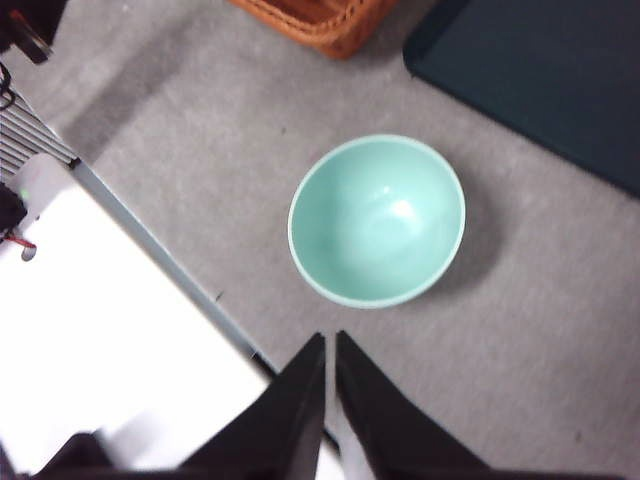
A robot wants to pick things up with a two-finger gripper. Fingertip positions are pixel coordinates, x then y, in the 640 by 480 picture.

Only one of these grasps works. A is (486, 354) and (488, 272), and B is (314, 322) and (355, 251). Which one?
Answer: B

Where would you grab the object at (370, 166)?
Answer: [[296, 279], [346, 250]]

